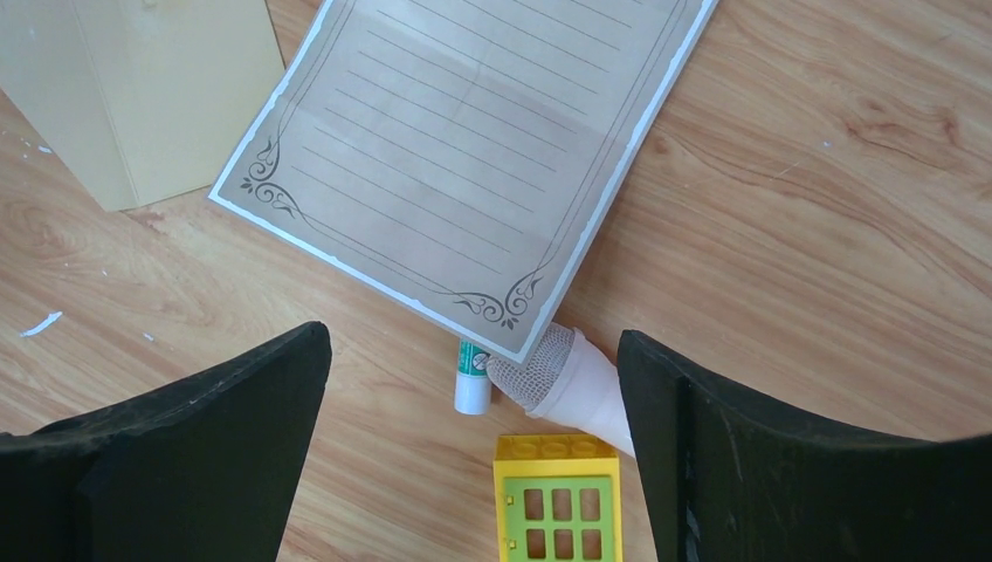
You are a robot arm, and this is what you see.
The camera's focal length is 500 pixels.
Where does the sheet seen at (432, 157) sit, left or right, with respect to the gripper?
Left
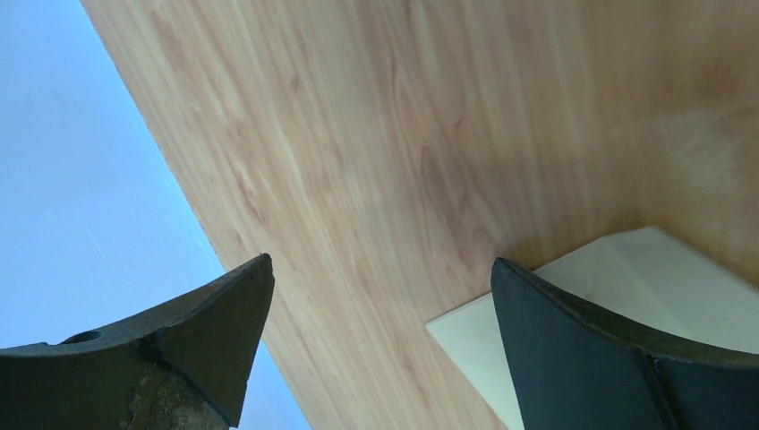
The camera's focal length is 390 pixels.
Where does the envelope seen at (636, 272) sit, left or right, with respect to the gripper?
Right
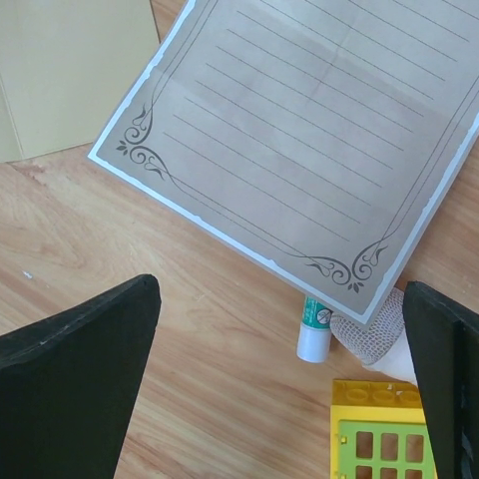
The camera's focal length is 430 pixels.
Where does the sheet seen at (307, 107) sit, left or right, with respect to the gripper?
Right
